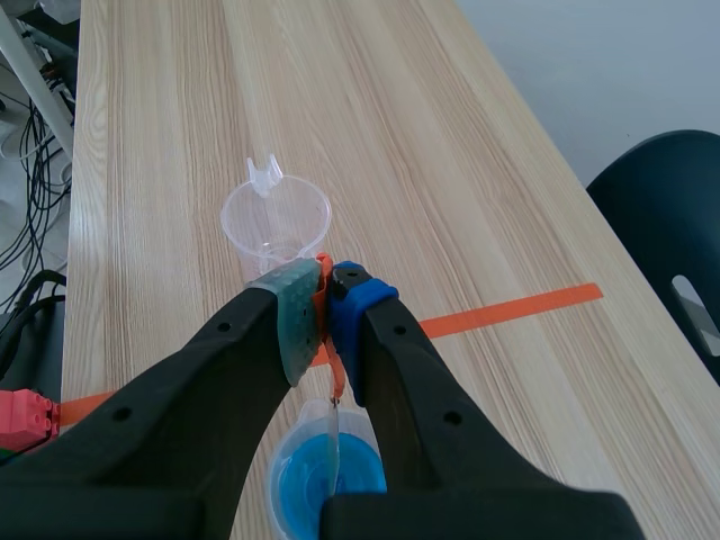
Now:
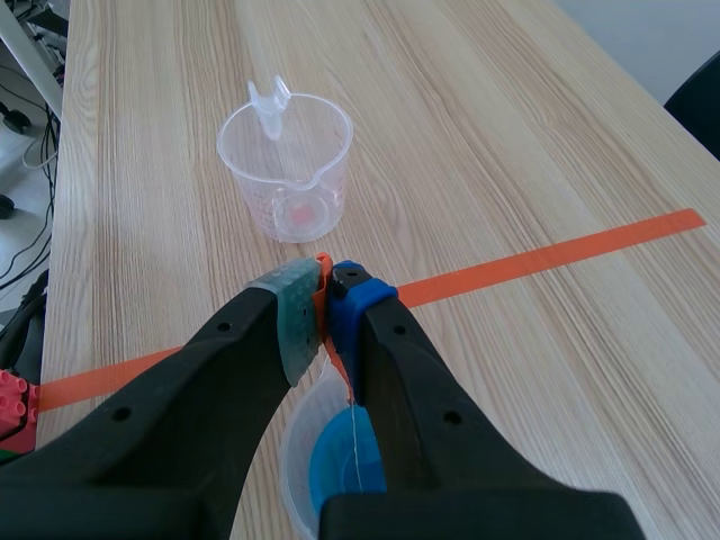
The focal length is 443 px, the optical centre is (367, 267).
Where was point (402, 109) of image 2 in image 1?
[373, 175]
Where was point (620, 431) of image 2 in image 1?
hidden
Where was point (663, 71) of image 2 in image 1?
[607, 131]
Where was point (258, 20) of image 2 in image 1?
[253, 75]
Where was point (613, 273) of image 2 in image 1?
[528, 334]
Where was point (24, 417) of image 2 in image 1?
[49, 431]
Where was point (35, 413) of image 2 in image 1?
[57, 427]
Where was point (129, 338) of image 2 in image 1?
[136, 366]
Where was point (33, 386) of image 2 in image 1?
[55, 404]
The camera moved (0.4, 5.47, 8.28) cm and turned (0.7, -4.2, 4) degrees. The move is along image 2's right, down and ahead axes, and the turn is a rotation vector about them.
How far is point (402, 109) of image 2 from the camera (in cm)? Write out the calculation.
Same point in image 1: (373, 175)
Lens distortion: small
Corrected for the turn = (373, 175) rotated by (-0.7, 4.2, -4) degrees = (399, 179)
Shift in y = 179 - 109 = 70 px
Pixels from centre = 179 - 267 = -88 px
Depth = (focal length · move down - pixels from centre · move ahead) / shift = (443 · 5.47 - (-88) · 8.28) / 70 = (2423.21 - (-728.64)) / 70 = 3151.85 / 70 = 45.0 cm
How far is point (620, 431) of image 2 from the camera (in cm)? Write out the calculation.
Same point in image 1: hidden, so can't triangulate
Depth ≈ 28.2 cm
